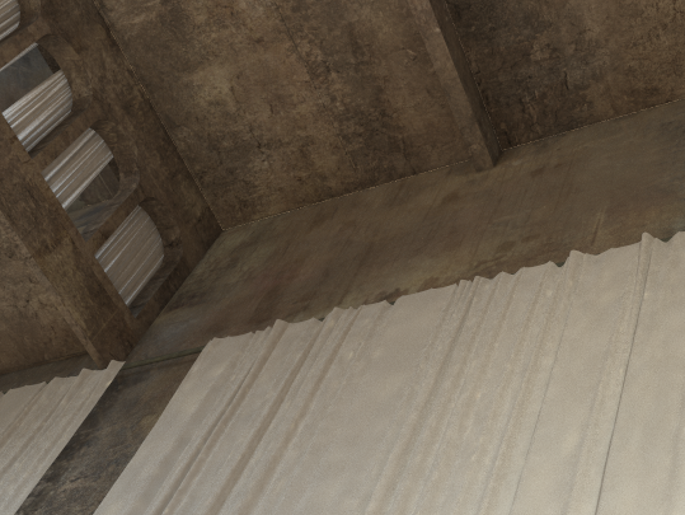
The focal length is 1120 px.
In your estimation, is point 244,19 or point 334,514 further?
point 244,19

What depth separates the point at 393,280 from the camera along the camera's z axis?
32.9 feet

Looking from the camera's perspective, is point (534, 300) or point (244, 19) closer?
point (534, 300)

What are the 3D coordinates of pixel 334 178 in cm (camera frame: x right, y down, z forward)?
(-7, -81, 1237)

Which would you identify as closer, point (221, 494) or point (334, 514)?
point (334, 514)

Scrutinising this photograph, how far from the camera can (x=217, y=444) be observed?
27.8 ft

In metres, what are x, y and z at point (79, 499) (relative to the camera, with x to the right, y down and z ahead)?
(-2.14, 1.94, 9.06)

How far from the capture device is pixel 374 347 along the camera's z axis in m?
8.70

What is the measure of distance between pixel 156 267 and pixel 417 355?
4.97 metres

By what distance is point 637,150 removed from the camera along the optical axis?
33.3 feet

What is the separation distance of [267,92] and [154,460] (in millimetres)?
4732

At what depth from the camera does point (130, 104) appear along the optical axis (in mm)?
12301

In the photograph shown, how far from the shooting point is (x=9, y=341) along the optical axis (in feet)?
39.4

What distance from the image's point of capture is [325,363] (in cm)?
877

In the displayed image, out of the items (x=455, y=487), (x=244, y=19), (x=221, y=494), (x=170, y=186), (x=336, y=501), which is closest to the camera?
(x=455, y=487)

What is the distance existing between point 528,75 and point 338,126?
2067 mm

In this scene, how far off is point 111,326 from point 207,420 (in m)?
2.62

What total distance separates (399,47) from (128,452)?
15.5 ft

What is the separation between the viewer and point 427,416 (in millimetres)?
7584

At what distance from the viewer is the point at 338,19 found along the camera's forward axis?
11.5m

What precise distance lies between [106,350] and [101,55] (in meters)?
3.06

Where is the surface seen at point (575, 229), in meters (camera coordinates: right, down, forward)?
(1.92, -0.24, 9.35)

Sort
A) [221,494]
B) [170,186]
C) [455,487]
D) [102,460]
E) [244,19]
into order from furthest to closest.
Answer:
1. [170,186]
2. [244,19]
3. [102,460]
4. [221,494]
5. [455,487]
